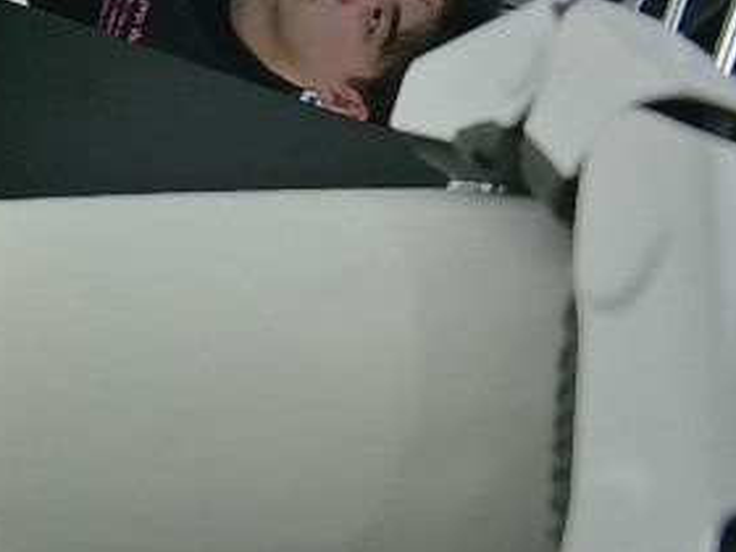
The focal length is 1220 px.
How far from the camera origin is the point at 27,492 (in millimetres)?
121

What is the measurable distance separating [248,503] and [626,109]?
0.174 feet

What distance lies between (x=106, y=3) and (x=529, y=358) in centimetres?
131.0

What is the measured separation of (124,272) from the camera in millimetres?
127

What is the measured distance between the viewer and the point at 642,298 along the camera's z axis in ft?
0.36

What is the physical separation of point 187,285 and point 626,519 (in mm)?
50

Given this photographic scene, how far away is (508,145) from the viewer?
0.14 metres

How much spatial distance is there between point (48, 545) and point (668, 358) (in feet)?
0.21

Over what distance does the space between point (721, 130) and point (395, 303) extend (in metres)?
0.04

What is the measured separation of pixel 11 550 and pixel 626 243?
68 mm

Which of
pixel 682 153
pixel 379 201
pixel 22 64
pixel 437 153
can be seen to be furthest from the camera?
pixel 22 64

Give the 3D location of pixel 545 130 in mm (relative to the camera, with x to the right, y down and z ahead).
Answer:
(18, -15, 130)

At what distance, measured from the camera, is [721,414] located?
0.332 ft

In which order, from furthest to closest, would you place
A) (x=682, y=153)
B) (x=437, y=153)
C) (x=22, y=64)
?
(x=22, y=64)
(x=437, y=153)
(x=682, y=153)

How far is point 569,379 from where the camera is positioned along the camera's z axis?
0.409 ft

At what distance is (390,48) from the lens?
1300mm

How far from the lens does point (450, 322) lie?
4.98 inches

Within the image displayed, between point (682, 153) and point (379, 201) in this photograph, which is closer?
point (682, 153)

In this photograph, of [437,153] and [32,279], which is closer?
[32,279]

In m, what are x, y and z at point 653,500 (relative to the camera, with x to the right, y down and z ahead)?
(0.023, 0.018, 0.103)

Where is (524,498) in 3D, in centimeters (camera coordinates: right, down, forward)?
(1.5, 2.2, 12.3)

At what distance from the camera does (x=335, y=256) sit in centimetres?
13.0
